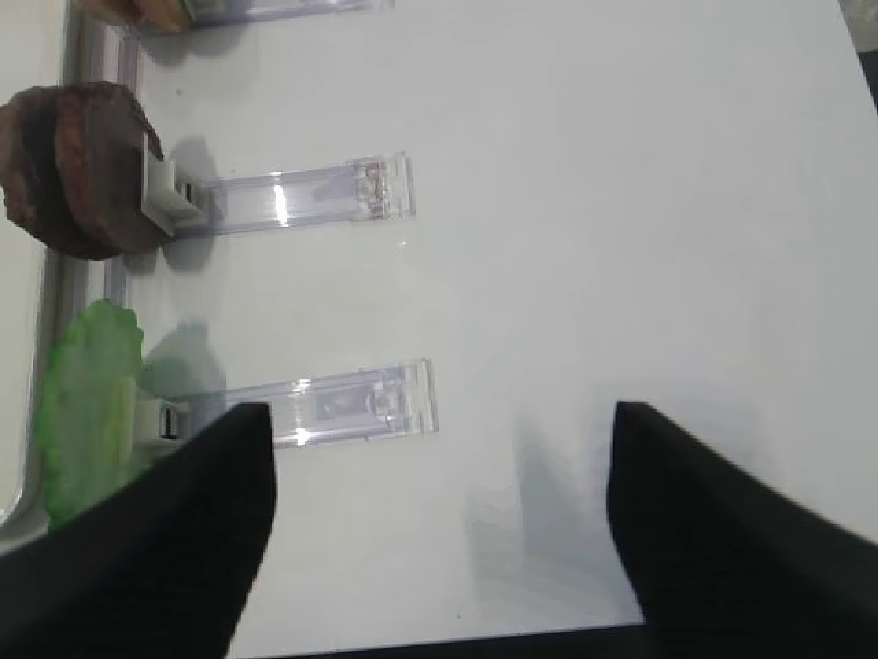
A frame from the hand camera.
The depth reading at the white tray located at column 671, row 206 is 375 mm.
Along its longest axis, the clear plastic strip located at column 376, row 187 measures 121 mm.
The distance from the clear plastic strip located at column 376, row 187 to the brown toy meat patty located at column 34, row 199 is 170 mm.
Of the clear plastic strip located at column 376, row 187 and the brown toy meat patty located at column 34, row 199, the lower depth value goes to the brown toy meat patty.
